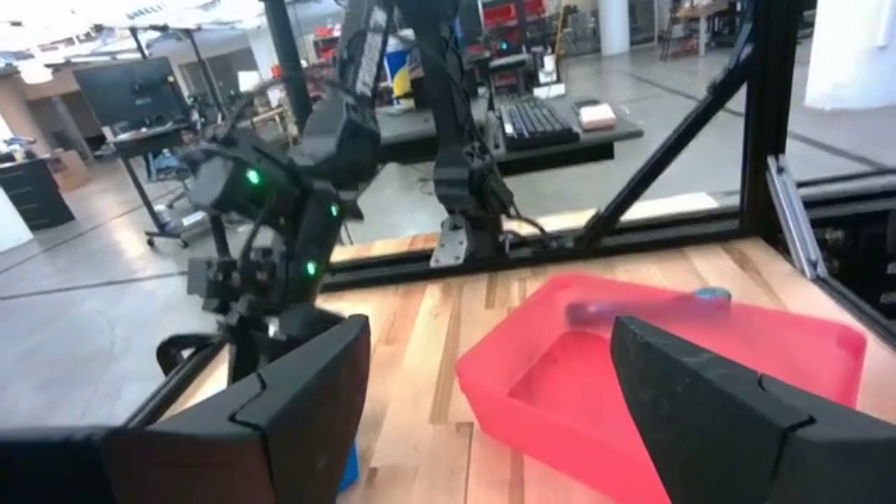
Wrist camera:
Input: Determine the lateral and vertical displacement of the end effector required to align it with the pink bin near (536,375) in the tool frame. Use centimetres. Format: JSON Count right and up as positive.
Output: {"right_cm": 7.2, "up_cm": -20.7}
Input: How far forward of the tool tip is the pink bin, along the tool axis? Use centimetres. Format: JSON
Output: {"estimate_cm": 28.2}
